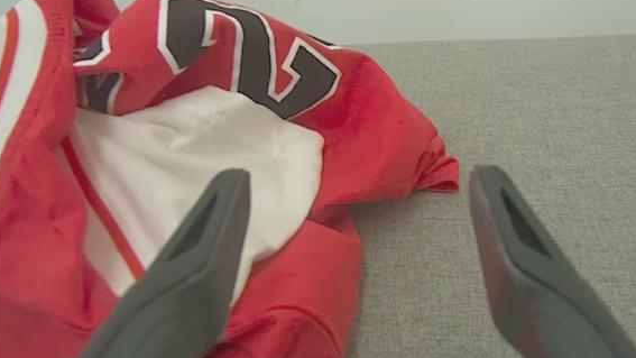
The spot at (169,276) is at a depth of 8.6 centimetres.
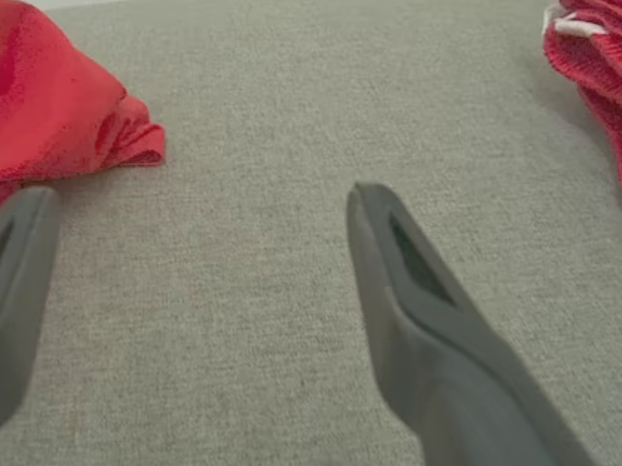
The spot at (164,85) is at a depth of 34.9 centimetres.
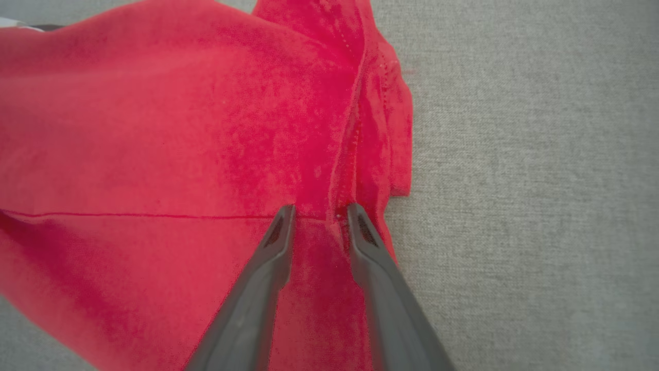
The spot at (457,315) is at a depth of 10.5 centimetres.
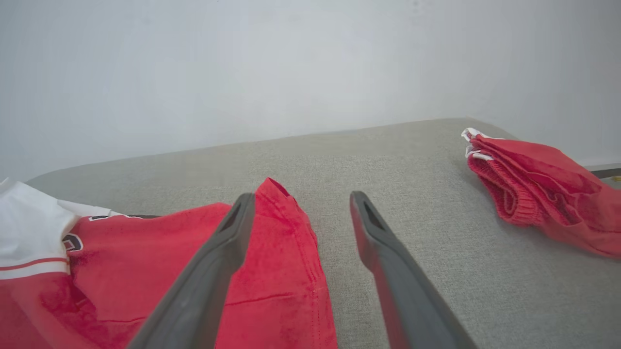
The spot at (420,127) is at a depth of 44.1 centimetres.
